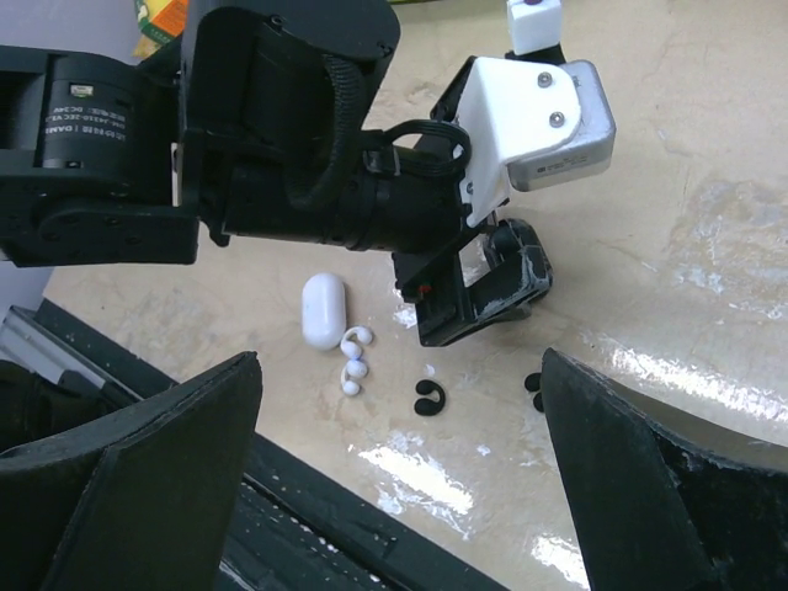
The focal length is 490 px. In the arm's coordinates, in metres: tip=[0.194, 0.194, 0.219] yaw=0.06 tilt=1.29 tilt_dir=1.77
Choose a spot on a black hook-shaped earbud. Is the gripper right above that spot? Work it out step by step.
Black hook-shaped earbud: at (425, 406)
Spot straight below the gripper: (542, 433)
Offset right in the picture: about -0.080 m
Offset up in the picture: about 0.023 m
Picture right, in the arm's axes = (cos(yaw), sin(yaw)) = (cos(0.06), sin(0.06)) = (0.998, 0.060)
Picture up, in the arm's axes = (-sin(yaw), cos(yaw)) = (-0.060, 0.998)
Move = offset right * picture right + offset up * picture up = -0.080 * (0.998, 0.060) + 0.023 * (-0.060, 0.998) = (-0.081, 0.018) m
New position = tip + move = (0.194, 0.194) + (-0.081, 0.018) = (0.113, 0.212) m
Distance to move = sqrt((-0.081)^2 + 0.018^2) = 0.083 m
Lined up (within 0.02 m)? 0.083 >= 0.02, so no
